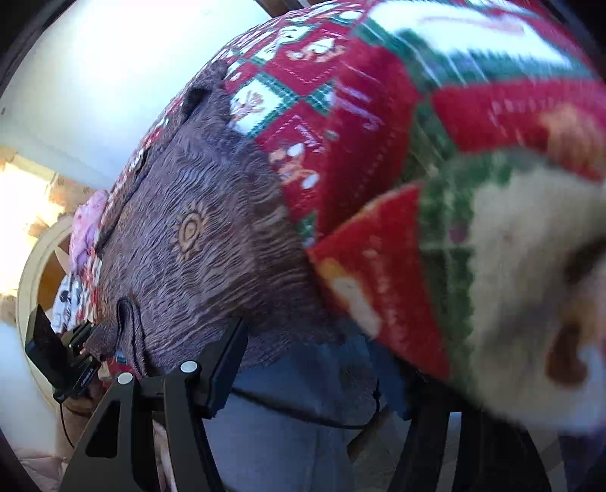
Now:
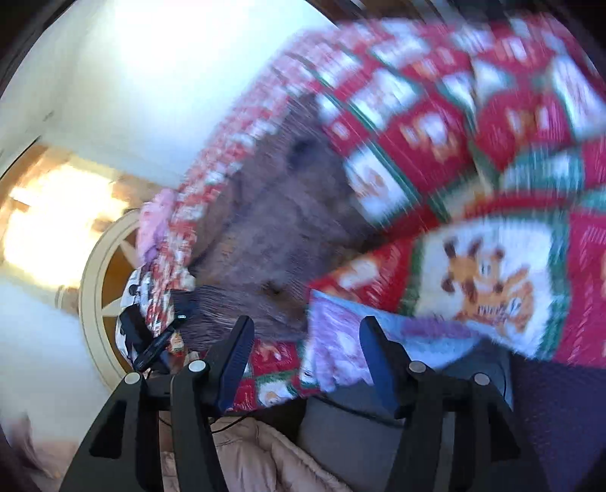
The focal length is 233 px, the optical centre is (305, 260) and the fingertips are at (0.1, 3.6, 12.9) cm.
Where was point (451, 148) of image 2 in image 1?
[336, 51]
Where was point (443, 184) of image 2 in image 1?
[325, 78]
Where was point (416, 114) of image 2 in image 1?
[306, 41]
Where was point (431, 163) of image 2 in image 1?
[314, 68]
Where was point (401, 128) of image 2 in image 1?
[287, 53]
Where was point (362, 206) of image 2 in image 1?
[237, 124]
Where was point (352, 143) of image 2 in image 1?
[242, 81]
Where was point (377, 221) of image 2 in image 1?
[250, 134]
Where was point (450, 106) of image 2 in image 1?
[341, 27]
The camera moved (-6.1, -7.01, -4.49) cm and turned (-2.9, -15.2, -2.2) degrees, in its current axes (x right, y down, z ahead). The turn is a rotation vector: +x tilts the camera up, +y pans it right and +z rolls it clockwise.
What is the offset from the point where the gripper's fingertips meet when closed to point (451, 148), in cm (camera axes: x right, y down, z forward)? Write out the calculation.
In image 1: (336, 51)
Lens distortion: too large to triangulate
Estimated depth ≈ 14.9 cm
Right of the camera ≈ 12.1 cm
Down from the camera ≈ -9.3 cm
From the fingertips = (right, down, depth) − fingertips = (12.1, -9.3, 14.9) − (0.1, 3.6, 12.9) = (12.0, -12.9, 2.0) cm
Would closing now pinch that exact spot? no
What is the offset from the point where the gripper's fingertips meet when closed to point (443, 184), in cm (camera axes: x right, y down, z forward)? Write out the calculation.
In image 1: (325, 78)
Lens distortion: too large to triangulate
Estimated depth ≈ 15.6 cm
Right of the camera ≈ 11.1 cm
Down from the camera ≈ -6.1 cm
From the fingertips = (right, down, depth) − fingertips = (11.1, -6.1, 15.6) − (0.1, 3.6, 12.9) = (11.0, -9.7, 2.7) cm
Would closing now pinch that exact spot? no
